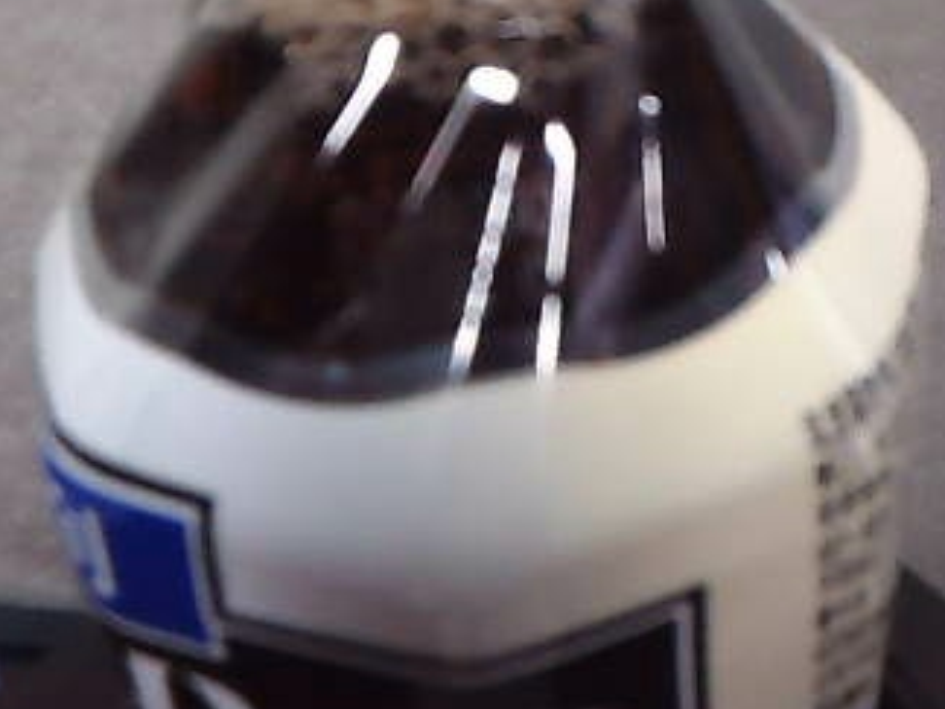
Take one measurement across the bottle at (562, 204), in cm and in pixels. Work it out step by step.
True size ≈ 5.4 cm
Edges: (71, 204), (926, 204)
Size in the image = 926 - 71 = 855 px
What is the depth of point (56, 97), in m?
0.466
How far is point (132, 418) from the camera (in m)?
0.070
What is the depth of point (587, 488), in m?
0.067
